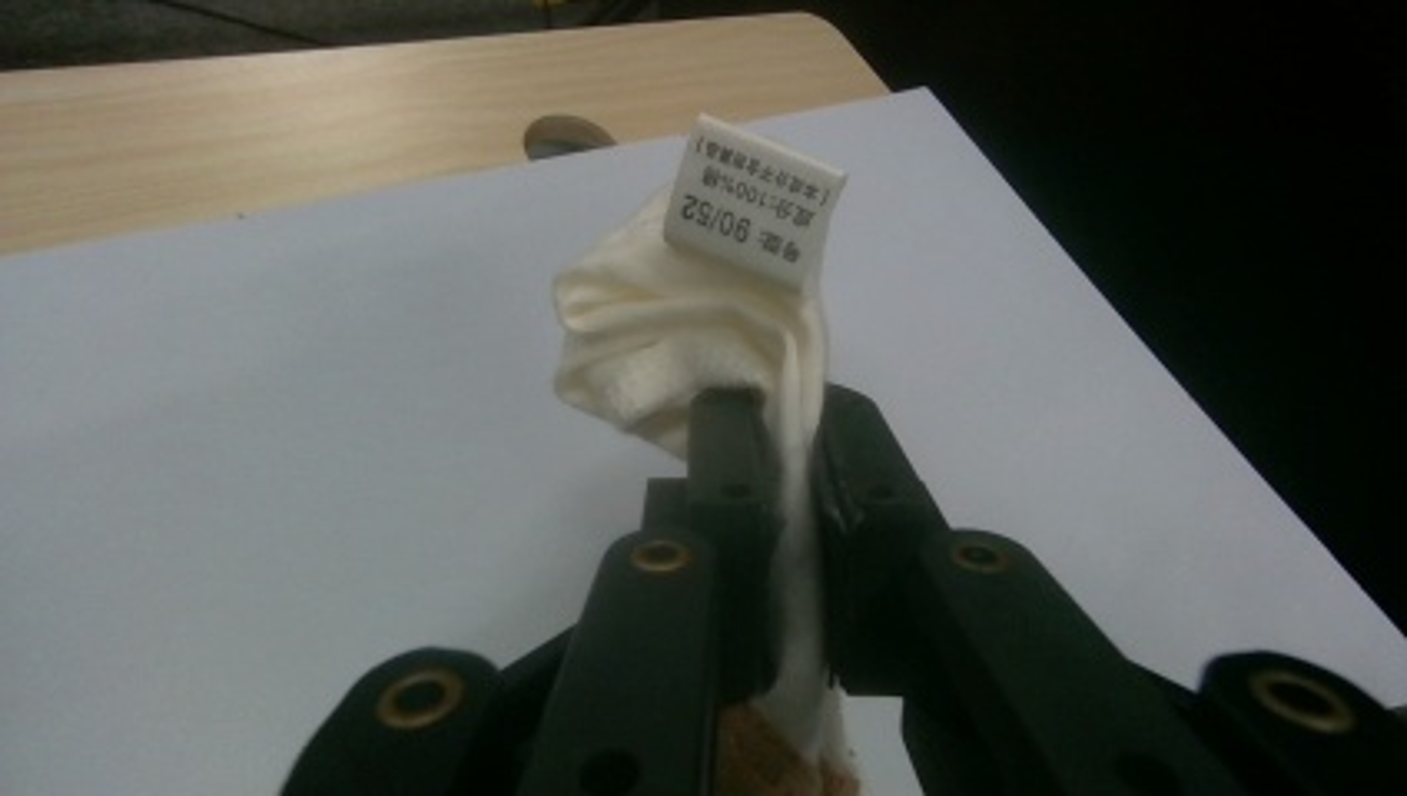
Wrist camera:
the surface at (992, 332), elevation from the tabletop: 0 in
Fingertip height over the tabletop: 6 in
